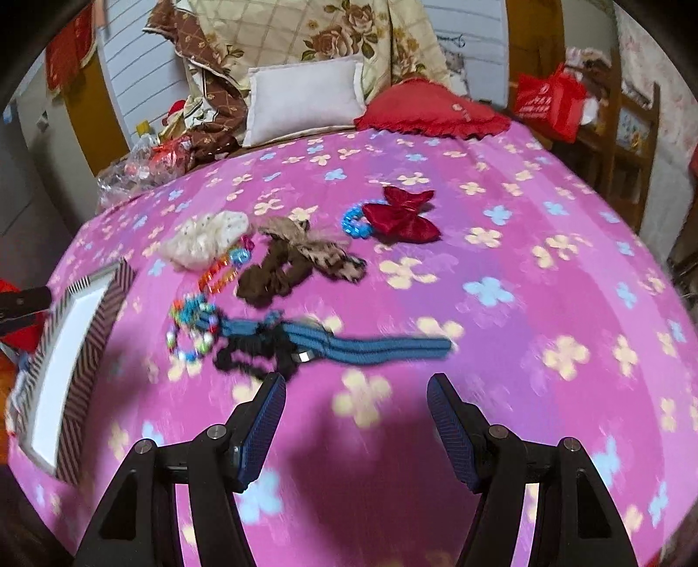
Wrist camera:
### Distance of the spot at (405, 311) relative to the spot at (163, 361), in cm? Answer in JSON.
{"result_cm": 23.6}

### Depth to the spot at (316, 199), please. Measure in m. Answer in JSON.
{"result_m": 0.350}

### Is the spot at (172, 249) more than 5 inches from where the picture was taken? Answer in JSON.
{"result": true}

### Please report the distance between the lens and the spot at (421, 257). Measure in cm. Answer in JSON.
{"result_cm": 25.4}

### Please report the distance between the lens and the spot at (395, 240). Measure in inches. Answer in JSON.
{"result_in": 10.8}

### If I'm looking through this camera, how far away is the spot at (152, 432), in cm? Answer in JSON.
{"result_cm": 17.0}

